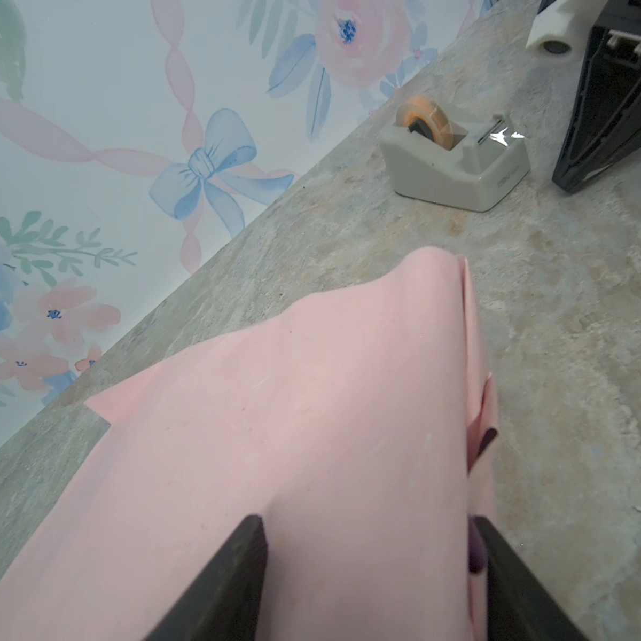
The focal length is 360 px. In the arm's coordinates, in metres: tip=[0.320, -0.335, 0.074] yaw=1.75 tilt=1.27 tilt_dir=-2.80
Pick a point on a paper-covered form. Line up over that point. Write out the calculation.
Paper-covered form: pixel (280, 417)
Where the gripper would land: (371, 529)
Offset right in the image ≈ -0.025 m
Offset up in the image ≈ 0.031 m
Image right, in the arm's axes = (cos(yaw), sin(yaw)) = (cos(1.75), sin(1.75)) = (-0.178, 0.984)
Image up, in the arm's axes = (-sin(yaw), cos(yaw)) = (-0.984, -0.178)
Move = offset right × image right + offset up × image up = -0.025 × (-0.178, 0.984) + 0.031 × (-0.984, -0.178) = (-0.026, -0.030) m
Target = tip + move = (0.320, -0.335) + (-0.026, -0.030) = (0.294, -0.365) m
Length of the move = √((-0.026)² + (-0.030)²) = 0.040 m
Already lined up (within 0.02 m)? 0.040 ≥ 0.02, so no
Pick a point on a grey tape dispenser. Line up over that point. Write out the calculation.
Grey tape dispenser: pixel (456, 157)
Where the gripper would land: (371, 529)
Offset right in the image ≈ 0.054 m
Offset up in the image ≈ 0.228 m
Image right, in the arm's axes = (cos(yaw), sin(yaw)) = (cos(1.75), sin(1.75)) = (-0.178, 0.984)
Image up, in the arm's axes = (-sin(yaw), cos(yaw)) = (-0.984, -0.178)
Move = offset right × image right + offset up × image up = 0.054 × (-0.178, 0.984) + 0.228 × (-0.984, -0.178) = (-0.234, 0.013) m
Target = tip + move = (0.320, -0.335) + (-0.234, 0.013) = (0.086, -0.322) m
Length of the move = √((-0.234)² + 0.013²) = 0.234 m
Already lined up (within 0.02 m)? 0.234 ≥ 0.02, so no
